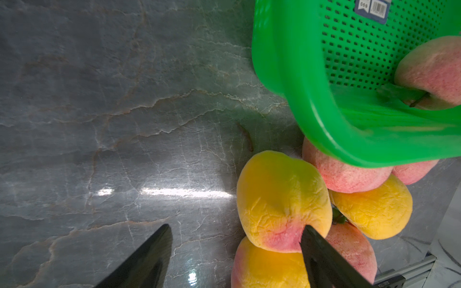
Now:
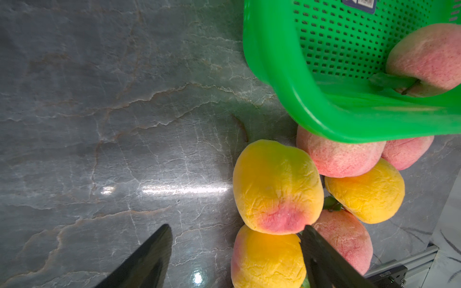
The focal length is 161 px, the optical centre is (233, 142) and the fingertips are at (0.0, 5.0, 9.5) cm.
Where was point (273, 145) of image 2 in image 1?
[280, 158]
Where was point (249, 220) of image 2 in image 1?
[254, 238]
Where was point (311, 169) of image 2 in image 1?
[320, 186]
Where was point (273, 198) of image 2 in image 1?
[280, 217]
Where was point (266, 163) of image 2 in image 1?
[273, 178]
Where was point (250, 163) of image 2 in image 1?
[256, 177]
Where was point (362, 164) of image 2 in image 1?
[372, 181]
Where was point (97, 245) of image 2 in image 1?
[91, 257]
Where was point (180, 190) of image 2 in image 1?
[181, 200]
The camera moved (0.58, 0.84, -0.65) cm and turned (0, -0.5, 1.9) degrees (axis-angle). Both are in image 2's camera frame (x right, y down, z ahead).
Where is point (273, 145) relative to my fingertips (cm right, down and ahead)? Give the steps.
In image 1: (280, 158)
Lens distortion: small
Corrected for the turn = (280, 158) rotated by (0, 0.5, -1.9) degrees = (282, 156)
Disparity in y = 156 - 145 = 11 px
Pixels from centre = 156 - 142 = 14 px
Depth = (focal length × move down - pixels from centre × move ahead) / disparity = (161 × 0.84 - 14 × (-0.65)) / 11 = (135.24 - (-9.1)) / 11 = 144.34 / 11 = 13.1 cm
Right of the camera = (x - centre x) × depth / focal length = (273 - 233) × 13.1 / 161 = 3.3 cm
Down from the camera = (y - centre y) × depth / focal length = (145 - 142) × 13.1 / 161 = 0.2 cm
Offset = (right, down, depth) - fingertips = (3.3, 0.2, 13.1) - (0.0, 5.0, 9.5) = (3.3, -4.8, 3.6) cm
Between the fingers? no
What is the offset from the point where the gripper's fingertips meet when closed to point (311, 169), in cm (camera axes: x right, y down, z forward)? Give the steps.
In image 1: (320, 186)
Lens distortion: small
Corrected for the turn = (320, 186) rotated by (0, 0.5, -1.9) degrees = (323, 183)
Disparity in y = 183 - 169 = 14 px
Pixels from centre = 183 - 142 = 41 px
Depth = (focal length × move down - pixels from centre × move ahead) / disparity = (161 × 0.84 - 41 × (-0.65)) / 14 = (135.24 - (-26.65)) / 14 = 161.89 / 14 = 11.6 cm
Right of the camera = (x - centre x) × depth / focal length = (311 - 233) × 11.6 / 161 = 5.6 cm
Down from the camera = (y - centre y) × depth / focal length = (169 - 142) × 11.6 / 161 = 1.9 cm
Offset = (right, down, depth) - fingertips = (5.6, 1.9, 11.6) - (0.0, 5.0, 9.5) = (5.6, -3.1, 2.1) cm
Between the fingers? no
